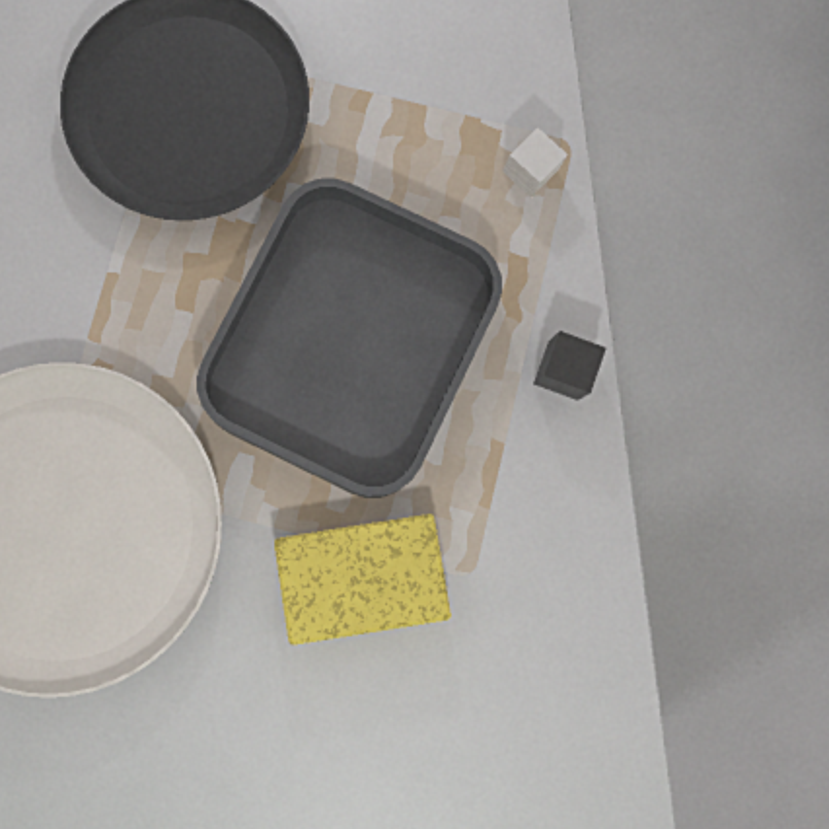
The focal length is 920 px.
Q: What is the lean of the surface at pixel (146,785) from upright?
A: Approx. 90°
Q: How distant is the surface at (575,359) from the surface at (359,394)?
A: Approx. 15.6 centimetres
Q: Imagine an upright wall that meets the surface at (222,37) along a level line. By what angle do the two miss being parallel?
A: Approx. 90°
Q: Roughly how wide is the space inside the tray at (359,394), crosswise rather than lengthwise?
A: Approx. 16.0 centimetres
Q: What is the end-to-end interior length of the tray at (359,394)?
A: Approx. 18.9 centimetres
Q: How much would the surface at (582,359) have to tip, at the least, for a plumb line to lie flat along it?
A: Approx. 90°
